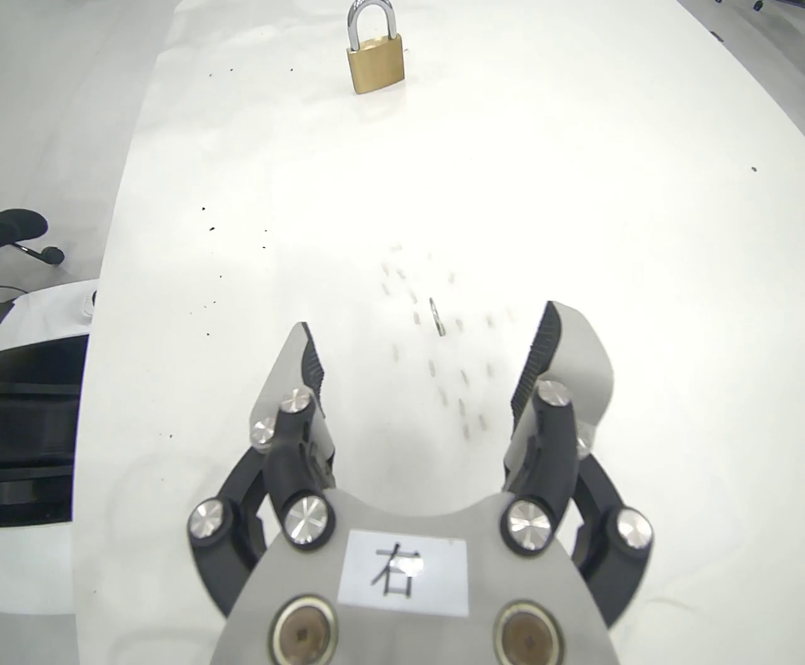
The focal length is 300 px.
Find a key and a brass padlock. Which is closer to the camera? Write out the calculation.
Key: at (436, 317), depth ≈ 17.1 cm
Brass padlock: at (375, 55), depth ≈ 22.8 cm
Compare the depths: 17.1 < 22.8
Closer to the camera: key
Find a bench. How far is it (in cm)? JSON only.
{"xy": [566, 157], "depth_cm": 20.6}
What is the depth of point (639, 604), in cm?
11.9
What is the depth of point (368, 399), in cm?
15.9
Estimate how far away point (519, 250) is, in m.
0.182
